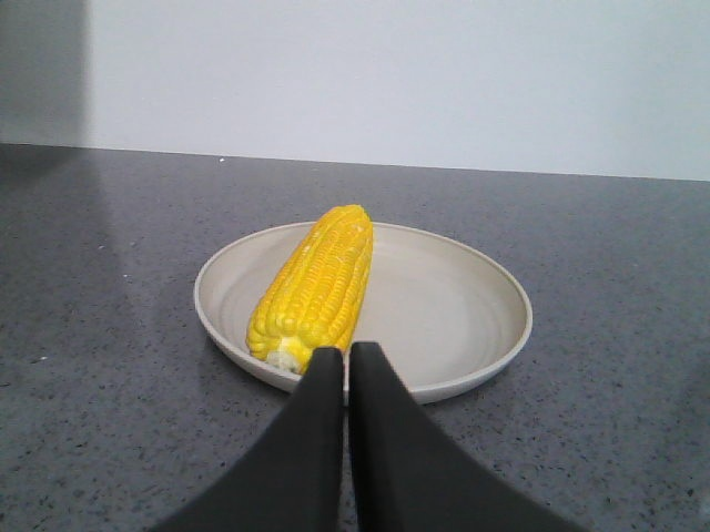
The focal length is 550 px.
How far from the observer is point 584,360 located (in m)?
0.30

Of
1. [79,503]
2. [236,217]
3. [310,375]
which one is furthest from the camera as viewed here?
[236,217]

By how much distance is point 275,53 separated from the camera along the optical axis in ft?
1.96

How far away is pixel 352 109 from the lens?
0.62m

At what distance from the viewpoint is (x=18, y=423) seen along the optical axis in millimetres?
232

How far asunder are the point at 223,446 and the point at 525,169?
52.4cm

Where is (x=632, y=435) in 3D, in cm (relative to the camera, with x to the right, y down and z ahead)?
(13.1, 8.7, 24.8)

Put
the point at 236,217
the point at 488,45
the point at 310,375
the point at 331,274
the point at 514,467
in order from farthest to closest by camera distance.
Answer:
the point at 488,45
the point at 236,217
the point at 331,274
the point at 514,467
the point at 310,375

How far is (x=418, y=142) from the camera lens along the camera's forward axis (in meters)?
0.64

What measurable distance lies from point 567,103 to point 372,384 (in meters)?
0.61

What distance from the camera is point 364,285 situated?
1.072 feet

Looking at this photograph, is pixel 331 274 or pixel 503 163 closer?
pixel 331 274

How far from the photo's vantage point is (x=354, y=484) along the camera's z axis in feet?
0.35

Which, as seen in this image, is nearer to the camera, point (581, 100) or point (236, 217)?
point (236, 217)

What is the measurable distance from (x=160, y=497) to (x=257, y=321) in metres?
0.09

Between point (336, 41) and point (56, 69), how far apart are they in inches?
12.22

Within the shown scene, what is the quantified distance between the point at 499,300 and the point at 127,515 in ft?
0.74

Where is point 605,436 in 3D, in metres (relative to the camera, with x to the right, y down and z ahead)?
(0.118, 0.087, 0.247)

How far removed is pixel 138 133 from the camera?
0.63 m

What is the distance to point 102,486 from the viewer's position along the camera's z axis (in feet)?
0.67

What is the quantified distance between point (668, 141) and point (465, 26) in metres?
0.28

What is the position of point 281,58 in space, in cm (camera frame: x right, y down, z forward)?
(-6.6, -20.1, 60.0)

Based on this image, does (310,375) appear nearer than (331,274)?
Yes
